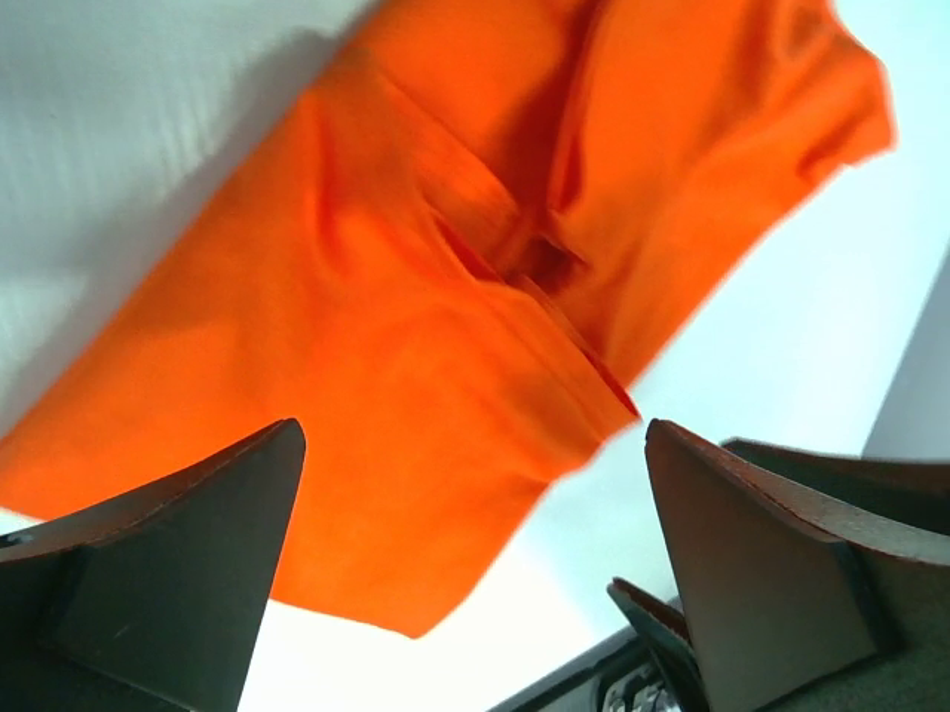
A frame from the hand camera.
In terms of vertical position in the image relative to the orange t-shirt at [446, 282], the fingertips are further down.
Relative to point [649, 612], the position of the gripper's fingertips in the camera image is higher.
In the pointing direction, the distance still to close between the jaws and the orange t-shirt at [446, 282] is 0.078m.
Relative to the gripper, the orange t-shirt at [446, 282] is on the left.
